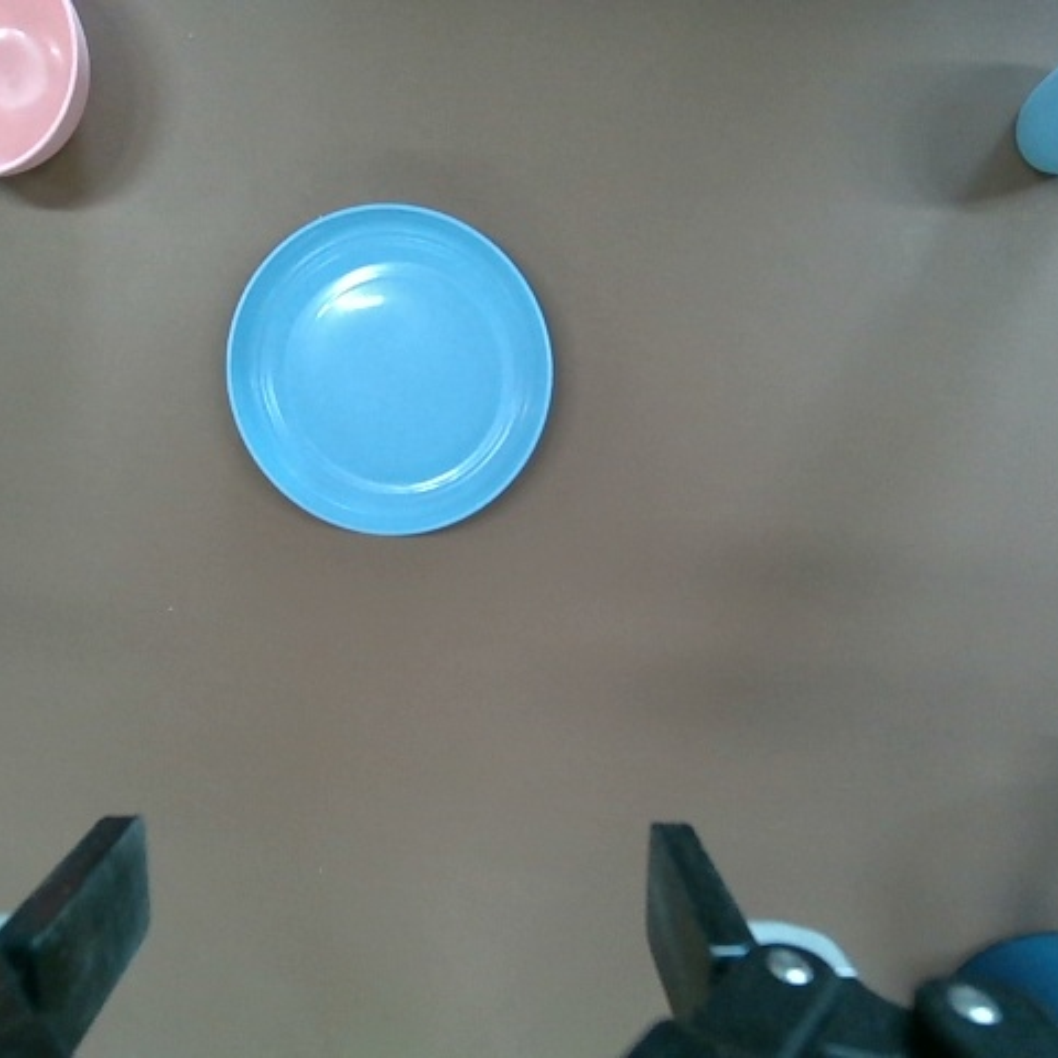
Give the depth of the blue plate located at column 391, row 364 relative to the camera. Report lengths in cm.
Around 53.3 centimetres
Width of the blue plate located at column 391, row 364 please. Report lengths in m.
Around 0.199 metres
